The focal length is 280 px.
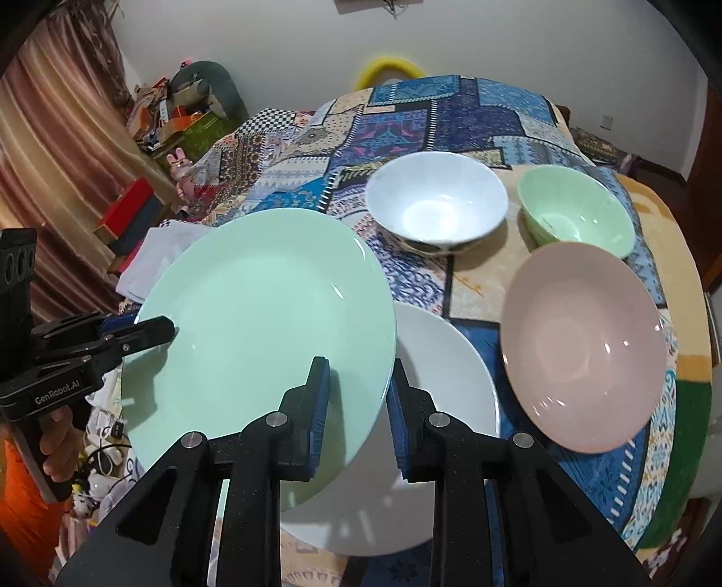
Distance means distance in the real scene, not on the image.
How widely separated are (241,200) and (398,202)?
63.6cm

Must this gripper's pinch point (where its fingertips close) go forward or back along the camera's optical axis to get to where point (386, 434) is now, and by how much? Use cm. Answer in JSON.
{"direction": "forward", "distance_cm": 5.8}

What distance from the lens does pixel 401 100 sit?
596 millimetres

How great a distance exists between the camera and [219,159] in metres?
0.855

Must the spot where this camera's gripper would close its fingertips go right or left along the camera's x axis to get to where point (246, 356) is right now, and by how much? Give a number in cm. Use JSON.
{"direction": "left", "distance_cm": 6.1}

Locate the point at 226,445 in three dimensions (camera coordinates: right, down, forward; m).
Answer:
(-0.037, 0.042, 0.067)

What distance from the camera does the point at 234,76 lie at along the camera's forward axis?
115.9 cm

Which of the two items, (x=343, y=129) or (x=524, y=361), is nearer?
(x=524, y=361)

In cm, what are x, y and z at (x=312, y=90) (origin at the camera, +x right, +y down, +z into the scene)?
(-22.8, -118.3, 124.1)

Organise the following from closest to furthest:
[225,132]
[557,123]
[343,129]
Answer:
[557,123] < [343,129] < [225,132]

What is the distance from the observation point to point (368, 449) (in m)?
0.184

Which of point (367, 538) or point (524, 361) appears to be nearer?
point (367, 538)

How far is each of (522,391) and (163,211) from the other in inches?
50.00

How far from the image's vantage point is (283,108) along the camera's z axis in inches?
53.66

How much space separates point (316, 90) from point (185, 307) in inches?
63.01

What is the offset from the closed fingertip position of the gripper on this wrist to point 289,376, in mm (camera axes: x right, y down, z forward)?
(-32, 1, 3)

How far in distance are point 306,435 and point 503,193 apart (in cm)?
26.9

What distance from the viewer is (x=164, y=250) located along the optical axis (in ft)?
2.264

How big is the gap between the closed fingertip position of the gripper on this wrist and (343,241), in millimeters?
70

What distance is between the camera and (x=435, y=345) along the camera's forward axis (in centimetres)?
19.7

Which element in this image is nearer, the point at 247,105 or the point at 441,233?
the point at 441,233

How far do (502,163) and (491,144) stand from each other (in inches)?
1.99

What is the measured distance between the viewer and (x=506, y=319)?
0.537ft

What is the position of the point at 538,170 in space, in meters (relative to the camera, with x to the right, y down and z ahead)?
(0.210, -0.147, 0.240)

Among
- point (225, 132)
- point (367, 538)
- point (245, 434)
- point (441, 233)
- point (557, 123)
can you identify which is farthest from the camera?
point (225, 132)

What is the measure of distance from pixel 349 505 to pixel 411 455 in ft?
0.455

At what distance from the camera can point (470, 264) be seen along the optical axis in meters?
0.246
